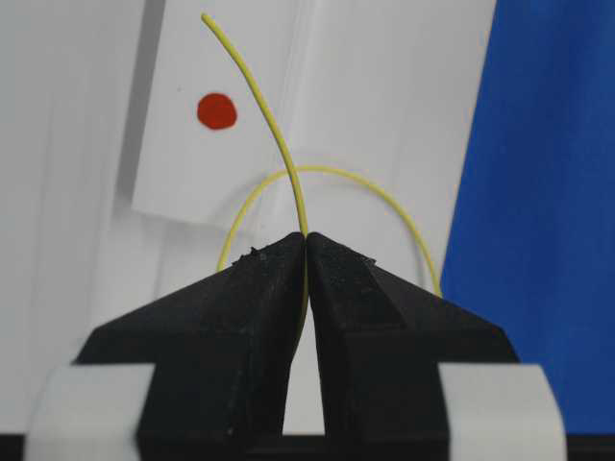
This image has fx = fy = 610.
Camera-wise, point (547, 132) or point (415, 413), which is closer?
Going with point (415, 413).
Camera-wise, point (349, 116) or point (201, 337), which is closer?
Going with point (201, 337).
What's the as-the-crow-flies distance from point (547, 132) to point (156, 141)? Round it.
Estimated: 18 cm.
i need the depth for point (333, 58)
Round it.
The camera is 27 cm from point (333, 58).
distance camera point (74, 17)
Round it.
Around 27 cm.
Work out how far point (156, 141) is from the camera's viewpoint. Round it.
I'd say 26 cm.
